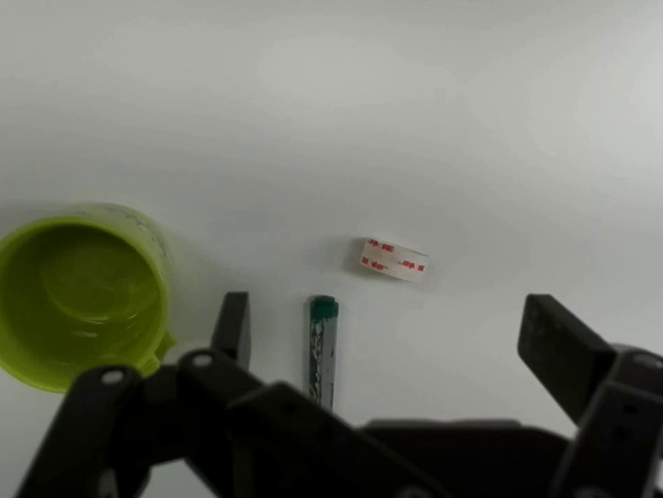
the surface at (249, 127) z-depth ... 32.7 centimetres
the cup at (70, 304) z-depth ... 30.6 centimetres
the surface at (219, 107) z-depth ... 32.0 centimetres
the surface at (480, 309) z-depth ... 39.6 centimetres
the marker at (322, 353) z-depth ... 34.8 centimetres
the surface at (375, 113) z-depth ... 34.9 centimetres
